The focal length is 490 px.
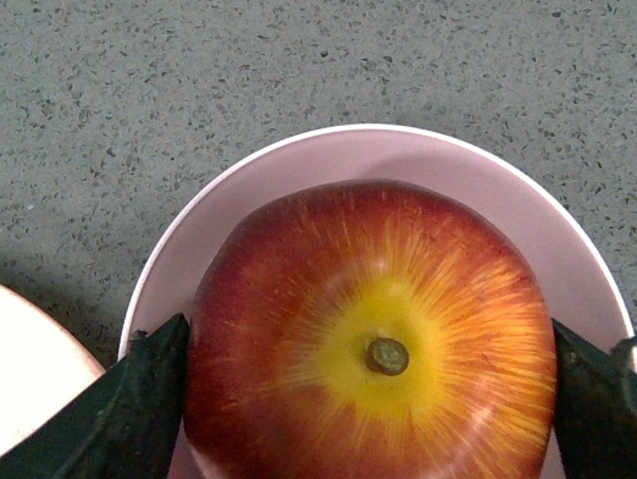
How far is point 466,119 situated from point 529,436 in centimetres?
12.6

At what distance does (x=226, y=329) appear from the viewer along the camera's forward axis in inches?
3.30

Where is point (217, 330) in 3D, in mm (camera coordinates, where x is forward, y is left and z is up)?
(85, 18, -16)

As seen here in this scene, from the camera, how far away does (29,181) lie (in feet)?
0.549

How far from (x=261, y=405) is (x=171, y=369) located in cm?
1.8

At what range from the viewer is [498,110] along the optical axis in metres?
0.179

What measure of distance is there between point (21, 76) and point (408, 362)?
181 millimetres

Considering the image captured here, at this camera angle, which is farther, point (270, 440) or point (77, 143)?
point (77, 143)

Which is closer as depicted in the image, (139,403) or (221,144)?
(139,403)

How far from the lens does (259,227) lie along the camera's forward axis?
3.58 inches

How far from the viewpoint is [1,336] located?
0.132 meters

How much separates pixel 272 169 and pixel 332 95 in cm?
7.0

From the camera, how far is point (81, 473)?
6.1 cm

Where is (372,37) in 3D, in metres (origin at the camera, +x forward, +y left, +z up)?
(0.187, -0.021, 0.077)

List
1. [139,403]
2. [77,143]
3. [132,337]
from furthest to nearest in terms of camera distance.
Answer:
1. [77,143]
2. [132,337]
3. [139,403]

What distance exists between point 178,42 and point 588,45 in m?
0.158

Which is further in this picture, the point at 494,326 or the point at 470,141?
the point at 470,141

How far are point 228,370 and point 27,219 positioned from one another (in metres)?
0.120

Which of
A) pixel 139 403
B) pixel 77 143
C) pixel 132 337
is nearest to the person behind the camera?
pixel 139 403

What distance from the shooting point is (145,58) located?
0.184 meters

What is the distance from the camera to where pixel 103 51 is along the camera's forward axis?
18.5 centimetres

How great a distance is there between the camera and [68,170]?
16.9 cm

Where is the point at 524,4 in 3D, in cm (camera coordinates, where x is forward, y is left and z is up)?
(19.3, -8.1, 9.3)
